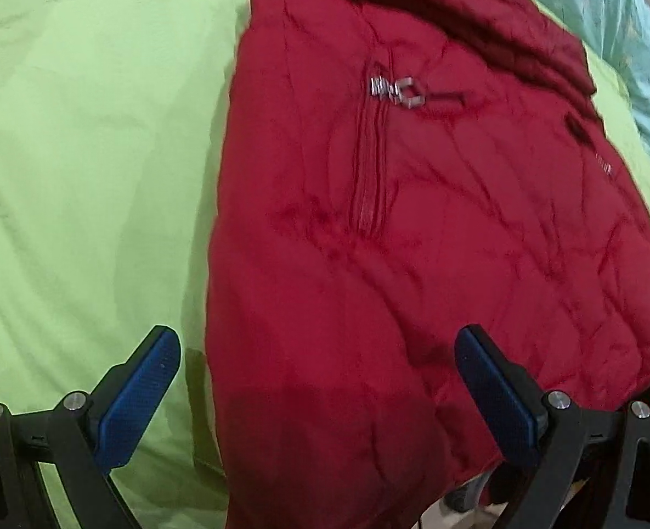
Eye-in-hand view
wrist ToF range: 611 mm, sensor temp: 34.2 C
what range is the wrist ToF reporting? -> The wrist ToF is reporting 611 mm.
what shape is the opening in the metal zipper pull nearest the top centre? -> It's a rounded, elongated loop.
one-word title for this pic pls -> Jacket
Check whether the distance from the camera to the red padded jacket seen at (389,224) is below 0.3 metres. -> Yes
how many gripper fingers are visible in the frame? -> Two gripper fingers are visible.
